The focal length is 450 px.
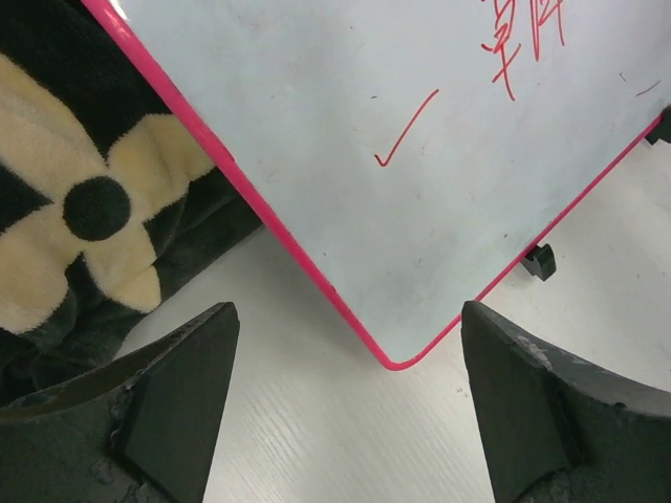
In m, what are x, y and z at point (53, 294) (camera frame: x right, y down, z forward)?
(-0.126, 0.020, 0.207)

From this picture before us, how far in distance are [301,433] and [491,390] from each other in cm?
21.9

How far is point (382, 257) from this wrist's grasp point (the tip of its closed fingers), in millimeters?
90

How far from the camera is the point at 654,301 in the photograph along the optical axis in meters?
0.332

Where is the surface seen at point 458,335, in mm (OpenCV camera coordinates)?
(89, 61, 323)

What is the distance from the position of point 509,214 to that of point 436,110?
10.4 cm

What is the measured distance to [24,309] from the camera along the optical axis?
7.68 inches

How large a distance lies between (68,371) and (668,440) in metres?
0.280

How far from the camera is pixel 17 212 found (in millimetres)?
181

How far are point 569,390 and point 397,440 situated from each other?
0.255 metres

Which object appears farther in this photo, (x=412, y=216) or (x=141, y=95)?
(x=412, y=216)

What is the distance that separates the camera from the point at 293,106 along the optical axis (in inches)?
6.74

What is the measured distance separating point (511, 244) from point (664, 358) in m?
0.154

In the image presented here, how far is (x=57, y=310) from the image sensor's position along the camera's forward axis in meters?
0.213

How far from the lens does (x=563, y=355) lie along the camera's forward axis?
9.4 cm

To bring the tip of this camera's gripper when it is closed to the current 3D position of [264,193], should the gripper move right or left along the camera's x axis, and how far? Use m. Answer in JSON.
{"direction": "left", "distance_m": 0.032}

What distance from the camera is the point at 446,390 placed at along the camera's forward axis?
0.314 metres

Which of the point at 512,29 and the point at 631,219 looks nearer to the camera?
the point at 512,29

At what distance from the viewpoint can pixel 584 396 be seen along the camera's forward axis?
0.070m

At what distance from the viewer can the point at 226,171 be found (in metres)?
0.169

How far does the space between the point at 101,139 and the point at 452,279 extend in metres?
0.203

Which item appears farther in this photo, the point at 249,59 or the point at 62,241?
the point at 62,241

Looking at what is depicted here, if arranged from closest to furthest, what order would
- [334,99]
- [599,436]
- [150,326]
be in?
[599,436]
[334,99]
[150,326]

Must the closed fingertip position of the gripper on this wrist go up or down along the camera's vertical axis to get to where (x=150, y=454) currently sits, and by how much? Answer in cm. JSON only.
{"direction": "down", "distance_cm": 2.0}

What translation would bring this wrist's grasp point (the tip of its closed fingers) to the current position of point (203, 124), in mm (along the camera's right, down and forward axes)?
(-49, -63, 7)

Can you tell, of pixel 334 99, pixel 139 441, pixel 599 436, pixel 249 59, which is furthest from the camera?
pixel 334 99

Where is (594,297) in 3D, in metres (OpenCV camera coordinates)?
(0.195, 0.034, 0.331)
